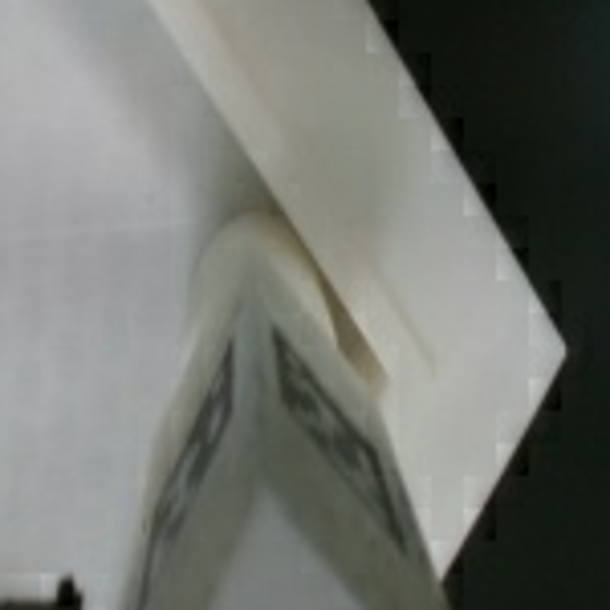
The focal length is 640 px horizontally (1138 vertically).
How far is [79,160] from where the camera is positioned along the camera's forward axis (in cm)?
14.7

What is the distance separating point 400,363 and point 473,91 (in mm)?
46

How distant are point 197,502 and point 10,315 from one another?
0.09 meters

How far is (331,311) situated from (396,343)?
0.048ft

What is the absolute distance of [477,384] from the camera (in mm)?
137

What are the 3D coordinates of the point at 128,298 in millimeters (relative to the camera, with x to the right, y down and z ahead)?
(-42, -1, 153)

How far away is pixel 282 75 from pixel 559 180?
0.08m

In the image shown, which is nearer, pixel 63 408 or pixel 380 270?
pixel 380 270

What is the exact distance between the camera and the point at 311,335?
0.388ft

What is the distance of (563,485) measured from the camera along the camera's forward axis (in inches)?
6.84

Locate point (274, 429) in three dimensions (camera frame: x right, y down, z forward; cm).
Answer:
(-0.3, 0.8, 7.1)

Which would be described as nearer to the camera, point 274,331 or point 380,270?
point 274,331

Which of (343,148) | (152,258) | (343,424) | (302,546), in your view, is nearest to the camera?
(302,546)

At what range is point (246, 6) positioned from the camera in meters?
0.12

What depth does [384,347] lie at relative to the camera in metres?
0.13

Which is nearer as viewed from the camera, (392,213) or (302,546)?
(302,546)

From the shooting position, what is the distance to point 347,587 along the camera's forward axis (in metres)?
0.06

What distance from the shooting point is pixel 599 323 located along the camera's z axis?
168 millimetres

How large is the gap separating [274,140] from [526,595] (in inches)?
4.18

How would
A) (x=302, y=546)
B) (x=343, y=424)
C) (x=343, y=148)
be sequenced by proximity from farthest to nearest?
(x=343, y=148) → (x=343, y=424) → (x=302, y=546)

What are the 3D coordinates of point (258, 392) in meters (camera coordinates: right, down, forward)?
(-0.005, 0.006, 0.075)

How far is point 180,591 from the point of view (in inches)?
2.74
